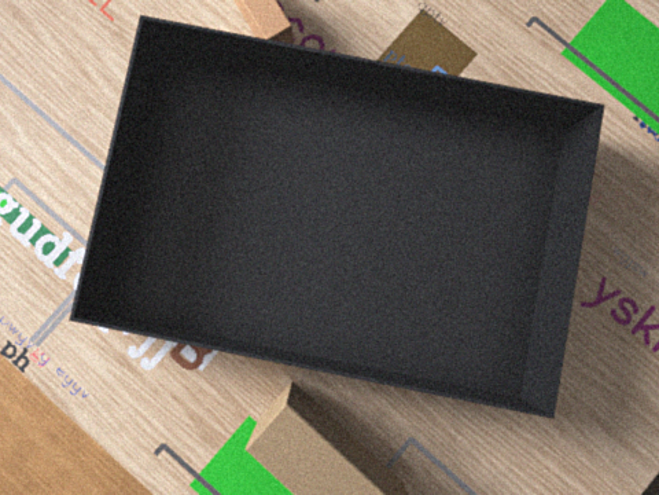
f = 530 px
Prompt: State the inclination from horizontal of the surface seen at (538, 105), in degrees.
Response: Approx. 90 deg

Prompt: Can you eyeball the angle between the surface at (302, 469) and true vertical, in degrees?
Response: Approx. 90 deg

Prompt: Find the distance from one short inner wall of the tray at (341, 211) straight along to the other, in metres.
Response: Approx. 0.279 m

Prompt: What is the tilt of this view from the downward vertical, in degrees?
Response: Approx. 4 deg

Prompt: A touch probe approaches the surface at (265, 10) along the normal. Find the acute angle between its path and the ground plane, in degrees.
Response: Approx. 90 deg

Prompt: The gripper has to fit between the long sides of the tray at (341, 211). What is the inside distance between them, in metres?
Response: Approx. 0.182 m

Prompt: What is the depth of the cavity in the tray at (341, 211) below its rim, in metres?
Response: Approx. 0.046 m

